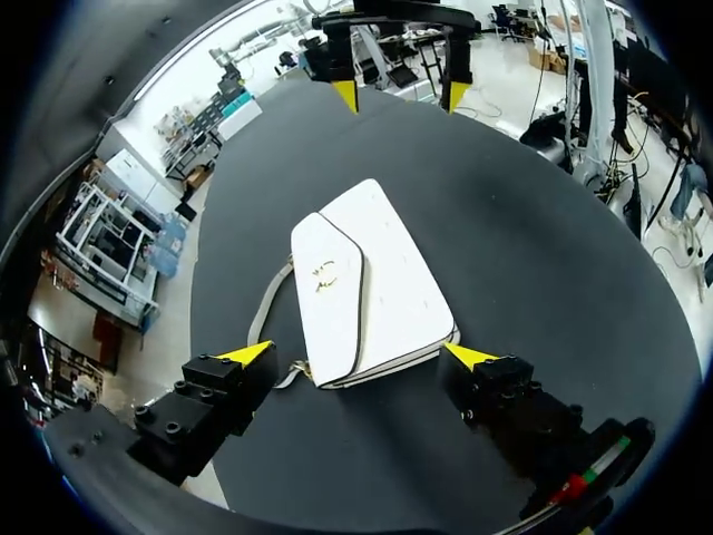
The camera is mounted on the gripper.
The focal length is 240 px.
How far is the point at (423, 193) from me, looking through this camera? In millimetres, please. The point at (423, 193) sits about 307 millimetres away.
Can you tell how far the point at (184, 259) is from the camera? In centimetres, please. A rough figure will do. Its depth is about 260 centimetres.
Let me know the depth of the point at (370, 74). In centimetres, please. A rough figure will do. The depth is 170 centimetres.
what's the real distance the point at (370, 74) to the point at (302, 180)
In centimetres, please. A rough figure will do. Approximately 207 centimetres.
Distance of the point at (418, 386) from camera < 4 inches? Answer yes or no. No
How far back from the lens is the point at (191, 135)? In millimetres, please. Close to 3605 millimetres.
